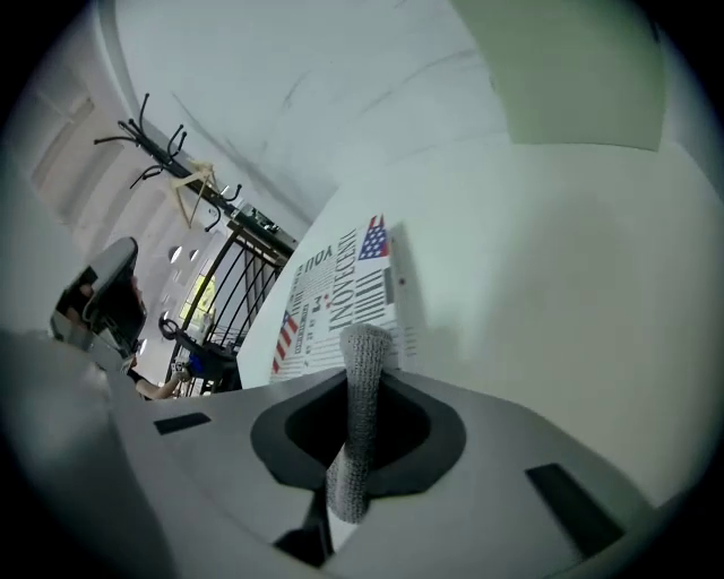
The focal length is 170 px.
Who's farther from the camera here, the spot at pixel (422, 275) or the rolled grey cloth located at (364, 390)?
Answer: the spot at pixel (422, 275)
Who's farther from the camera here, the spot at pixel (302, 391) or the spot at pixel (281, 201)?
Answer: the spot at pixel (281, 201)
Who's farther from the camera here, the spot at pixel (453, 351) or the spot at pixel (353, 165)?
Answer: the spot at pixel (353, 165)
